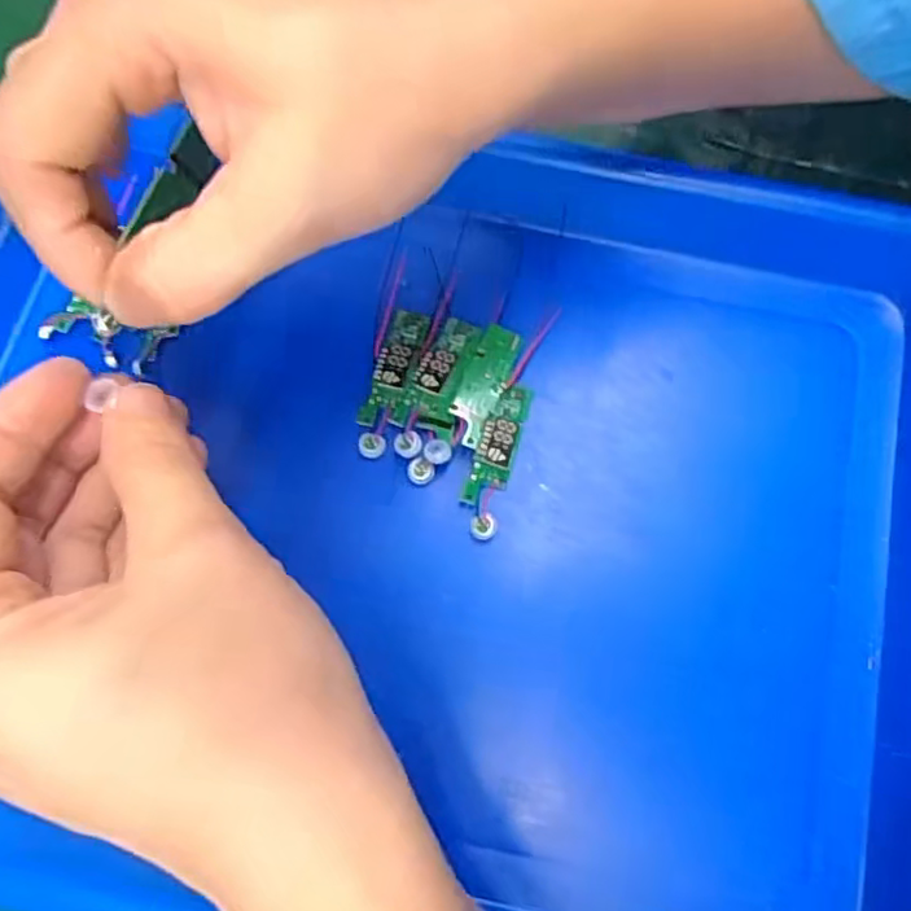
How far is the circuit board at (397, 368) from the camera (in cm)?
25.5
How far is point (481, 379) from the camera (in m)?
0.247
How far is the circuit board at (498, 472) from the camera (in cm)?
24.5
